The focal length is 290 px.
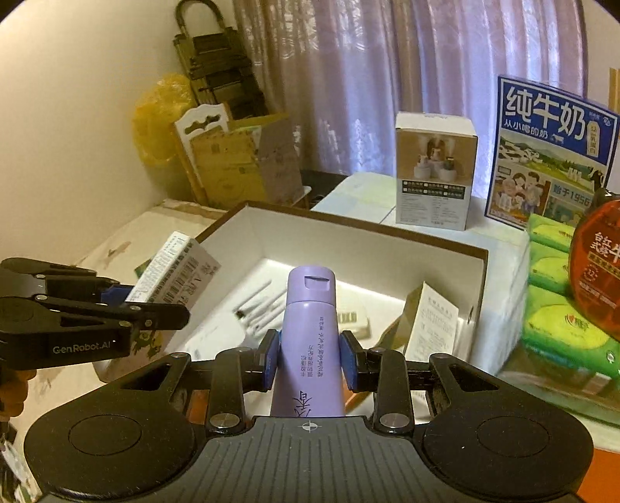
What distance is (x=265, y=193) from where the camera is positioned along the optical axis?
3.707 feet

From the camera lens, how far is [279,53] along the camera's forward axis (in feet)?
4.513

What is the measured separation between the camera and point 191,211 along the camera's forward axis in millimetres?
1314

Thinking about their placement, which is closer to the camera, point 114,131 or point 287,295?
point 287,295

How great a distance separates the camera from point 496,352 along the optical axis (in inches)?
11.43

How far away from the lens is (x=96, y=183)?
115.5 centimetres

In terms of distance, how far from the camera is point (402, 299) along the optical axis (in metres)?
0.380

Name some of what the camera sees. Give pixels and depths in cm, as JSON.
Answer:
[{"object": "lilac bottle", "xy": [307, 332], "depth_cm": 13.2}, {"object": "gold-and-white carton", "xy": [430, 321], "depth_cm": 28.8}, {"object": "small pale carton", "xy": [348, 319], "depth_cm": 34.2}]

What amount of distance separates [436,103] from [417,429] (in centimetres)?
144.4

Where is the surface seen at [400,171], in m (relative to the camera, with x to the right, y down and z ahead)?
(0.149, -0.158, 0.445)

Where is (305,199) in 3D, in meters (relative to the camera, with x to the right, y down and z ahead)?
(-0.018, -0.341, 1.421)

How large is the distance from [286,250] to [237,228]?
3.28 inches

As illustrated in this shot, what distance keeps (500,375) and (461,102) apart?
4.321 feet

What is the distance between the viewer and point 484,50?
80.4 cm

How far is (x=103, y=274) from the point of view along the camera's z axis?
107.3cm

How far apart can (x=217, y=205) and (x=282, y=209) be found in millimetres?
1039

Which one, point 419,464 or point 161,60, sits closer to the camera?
point 419,464

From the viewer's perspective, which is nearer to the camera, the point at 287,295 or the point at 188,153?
the point at 287,295
